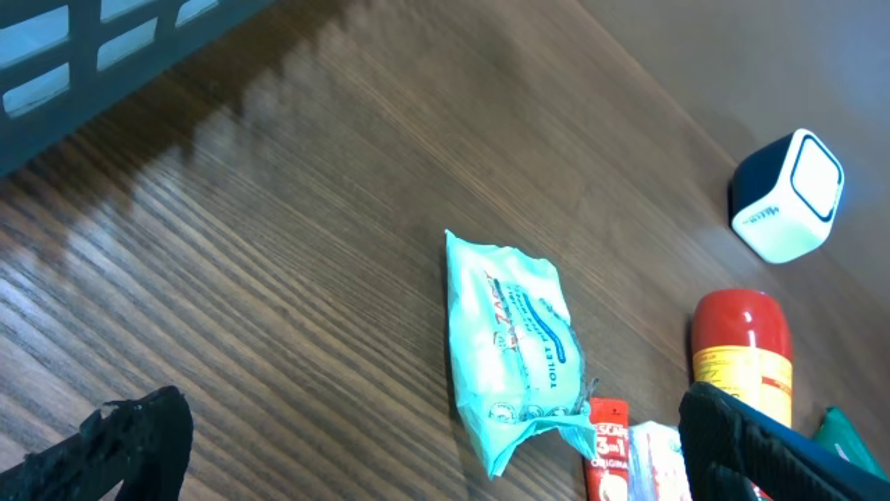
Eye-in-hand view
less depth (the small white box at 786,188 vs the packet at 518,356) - the packet
